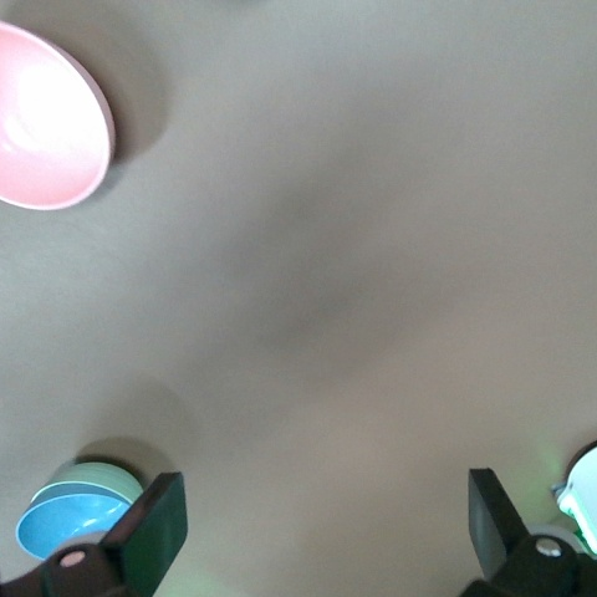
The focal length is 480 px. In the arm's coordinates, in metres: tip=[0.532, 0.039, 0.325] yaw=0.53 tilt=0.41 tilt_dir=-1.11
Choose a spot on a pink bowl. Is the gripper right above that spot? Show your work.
Pink bowl: at (29, 115)
Going straight down, the gripper lands at: (354, 183)
Gap right in the picture ≈ -0.269 m
Gap up in the picture ≈ 0.071 m
Picture right, in the arm's axes = (cos(yaw), sin(yaw)) = (cos(0.53), sin(0.53)) = (0.863, 0.506)
Picture up, in the arm's axes = (-sin(yaw), cos(yaw)) = (-0.506, 0.863)
Move = gap right × picture right + gap up × picture up = -0.269 × (0.863, 0.506) + 0.071 × (-0.506, 0.863) = (-0.268, -0.075) m
New position = tip + move = (0.532, 0.039) + (-0.268, -0.075) = (0.264, -0.036) m
Distance to move = √((-0.268)² + (-0.075)²) = 0.278 m
Lined up (within 0.02 m)? 0.278 ≥ 0.02, so no
